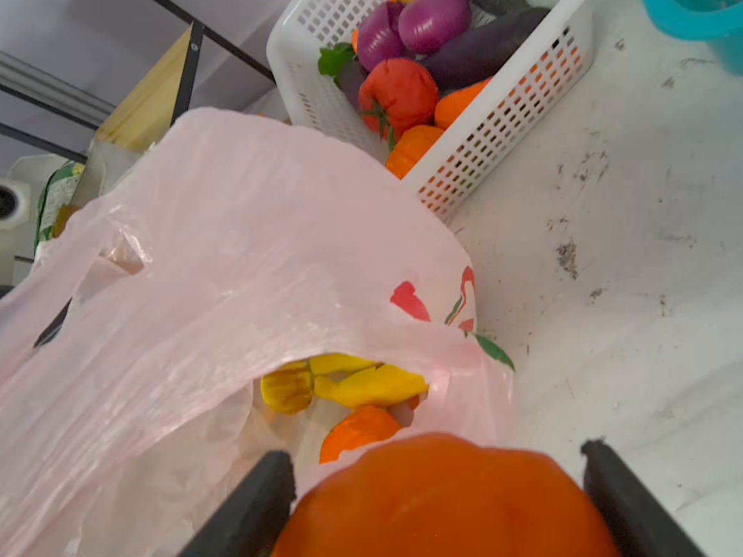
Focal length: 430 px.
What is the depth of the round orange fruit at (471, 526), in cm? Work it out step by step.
Real size ≈ 5.8 cm
Opposite edges: (286, 526), (606, 526)
Size in pixels = 606 − 286 = 320 px
Depth = focal length × real size ÷ size in pixels = 430 × 5.8 ÷ 320 = 7.8 cm
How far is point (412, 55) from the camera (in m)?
0.474
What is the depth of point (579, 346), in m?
0.298
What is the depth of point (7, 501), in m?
0.106
